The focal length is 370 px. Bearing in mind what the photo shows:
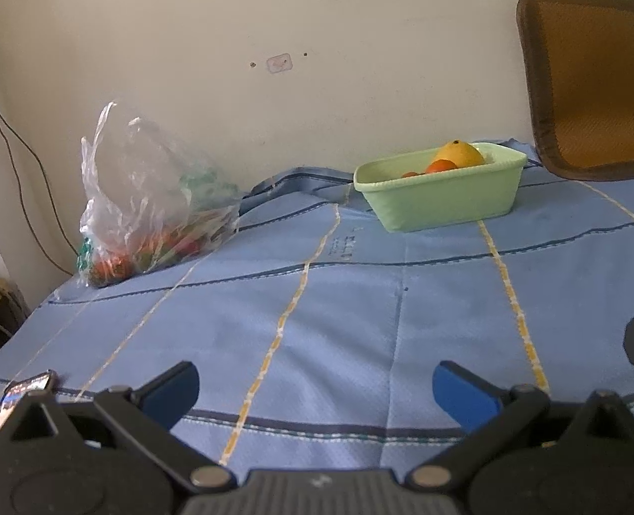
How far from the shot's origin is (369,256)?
31.5 centimetres

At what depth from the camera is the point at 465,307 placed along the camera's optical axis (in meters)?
0.217

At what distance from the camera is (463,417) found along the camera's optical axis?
0.348 ft

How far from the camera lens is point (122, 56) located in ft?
1.583

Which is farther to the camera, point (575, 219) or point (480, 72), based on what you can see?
point (480, 72)

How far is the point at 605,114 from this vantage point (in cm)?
40.5

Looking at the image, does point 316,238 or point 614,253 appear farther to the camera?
point 316,238

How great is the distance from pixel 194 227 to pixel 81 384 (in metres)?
0.255

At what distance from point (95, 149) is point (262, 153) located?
24.4 centimetres

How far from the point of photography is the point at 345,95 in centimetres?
48.8

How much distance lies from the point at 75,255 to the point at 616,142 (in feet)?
3.233

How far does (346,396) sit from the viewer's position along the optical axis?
18.1 centimetres

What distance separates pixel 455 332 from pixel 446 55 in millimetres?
415

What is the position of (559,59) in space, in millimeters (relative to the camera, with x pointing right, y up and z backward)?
(334, 283, -386)

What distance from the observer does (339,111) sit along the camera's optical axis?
1.641 feet

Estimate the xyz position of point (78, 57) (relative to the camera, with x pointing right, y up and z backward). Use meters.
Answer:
(-0.412, 0.354, -0.483)

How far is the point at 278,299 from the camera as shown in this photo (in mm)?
291

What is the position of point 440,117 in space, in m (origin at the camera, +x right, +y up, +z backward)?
(0.174, 0.199, -0.483)

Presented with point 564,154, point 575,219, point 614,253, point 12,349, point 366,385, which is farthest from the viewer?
point 564,154

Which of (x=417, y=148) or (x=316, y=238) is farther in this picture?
(x=417, y=148)

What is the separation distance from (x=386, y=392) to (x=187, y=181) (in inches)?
15.92

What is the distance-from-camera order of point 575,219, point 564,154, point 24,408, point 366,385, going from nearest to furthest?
point 24,408 → point 366,385 → point 575,219 → point 564,154

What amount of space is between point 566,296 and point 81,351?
0.406 metres
